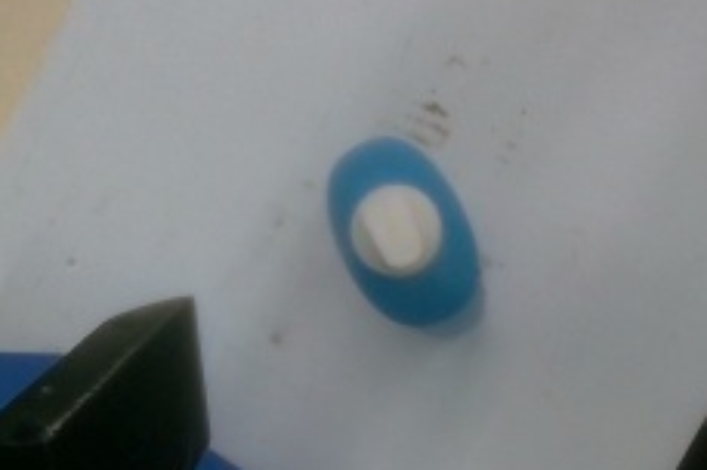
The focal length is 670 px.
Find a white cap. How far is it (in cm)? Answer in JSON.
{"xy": [393, 230], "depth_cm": 23.3}
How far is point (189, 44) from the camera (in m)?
0.46
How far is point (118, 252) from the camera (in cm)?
45.6
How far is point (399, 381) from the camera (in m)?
0.43
